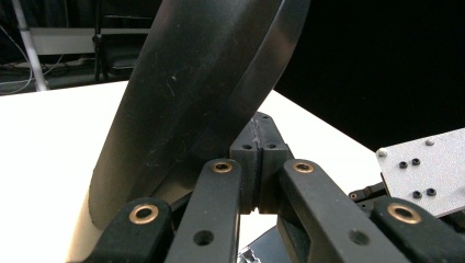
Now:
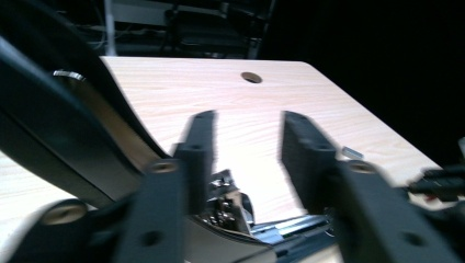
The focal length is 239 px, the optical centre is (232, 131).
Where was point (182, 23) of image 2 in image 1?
[112, 47]
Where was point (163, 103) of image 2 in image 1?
[38, 149]
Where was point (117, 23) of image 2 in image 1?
[44, 56]
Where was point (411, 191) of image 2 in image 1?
hidden
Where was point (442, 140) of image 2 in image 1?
[387, 122]
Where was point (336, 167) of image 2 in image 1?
on the gripper
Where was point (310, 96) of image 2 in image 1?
hidden
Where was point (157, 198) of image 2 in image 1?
on the gripper
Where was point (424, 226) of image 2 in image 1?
on the gripper
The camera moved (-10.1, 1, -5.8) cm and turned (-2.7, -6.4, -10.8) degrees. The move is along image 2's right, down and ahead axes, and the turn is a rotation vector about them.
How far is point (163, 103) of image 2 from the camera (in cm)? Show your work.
In image 1: (38, 149)
Lens distortion: small
Corrected for the turn = (38, 149) rotated by (2.7, 6.4, 10.8) degrees = (80, 105)
Parallax in x = 80 - 163 = -83 px
Pixels from centre = 80 - 232 = -152 px
Depth = (focal length * move right - pixels from centre * move ahead) / parallax = (239 * (-10.1) - (-152) * (-5.8)) / (-83) = (-2413.9 - 881.6) / (-83) = -3295.5 / (-83) = 39.7 cm
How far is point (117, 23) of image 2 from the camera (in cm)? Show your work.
In image 1: (44, 56)
Lens distortion: small
Corrected for the turn = (44, 56) rotated by (2.7, 6.4, 10.8) degrees = (98, 20)
Parallax in x = 98 - 117 = -19 px
Pixels from centre = 98 - 232 = -134 px
Depth = (focal length * move right - pixels from centre * move ahead) / parallax = (239 * (-10.1) - (-134) * (-5.8)) / (-19) = (-2413.9 - 777.2) / (-19) = -3191.1 / (-19) = 168.0 cm
